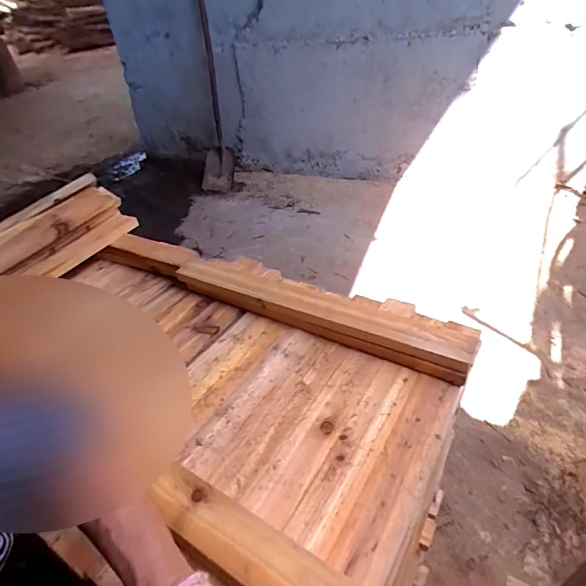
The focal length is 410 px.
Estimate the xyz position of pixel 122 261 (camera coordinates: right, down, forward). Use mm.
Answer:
(-355, -65, 852)

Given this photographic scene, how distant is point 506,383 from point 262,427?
1461 millimetres

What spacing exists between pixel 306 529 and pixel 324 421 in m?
0.13

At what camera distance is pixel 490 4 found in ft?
7.43

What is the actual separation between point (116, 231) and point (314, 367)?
55.5cm

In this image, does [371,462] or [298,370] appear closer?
[371,462]

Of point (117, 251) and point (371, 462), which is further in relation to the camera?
point (117, 251)

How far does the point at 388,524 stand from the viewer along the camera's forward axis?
0.41m

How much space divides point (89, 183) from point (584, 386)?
184.7cm

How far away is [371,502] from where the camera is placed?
0.43 m

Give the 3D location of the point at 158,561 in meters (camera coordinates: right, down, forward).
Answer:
(-0.090, 0.179, 0.273)

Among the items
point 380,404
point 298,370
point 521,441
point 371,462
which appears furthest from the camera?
point 521,441

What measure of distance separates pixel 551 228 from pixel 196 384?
2490 millimetres

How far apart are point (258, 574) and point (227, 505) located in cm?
6.9

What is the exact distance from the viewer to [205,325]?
675mm

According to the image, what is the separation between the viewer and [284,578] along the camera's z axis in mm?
349

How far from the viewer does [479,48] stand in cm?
239.9

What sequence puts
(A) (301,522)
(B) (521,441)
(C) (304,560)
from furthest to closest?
(B) (521,441) > (A) (301,522) > (C) (304,560)

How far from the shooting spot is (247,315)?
68.0 centimetres

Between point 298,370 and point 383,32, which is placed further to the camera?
point 383,32

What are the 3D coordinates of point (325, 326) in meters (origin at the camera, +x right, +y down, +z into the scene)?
(0.049, 0.051, 0.621)

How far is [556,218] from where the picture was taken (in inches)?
96.60

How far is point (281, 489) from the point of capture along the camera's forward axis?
0.45 m
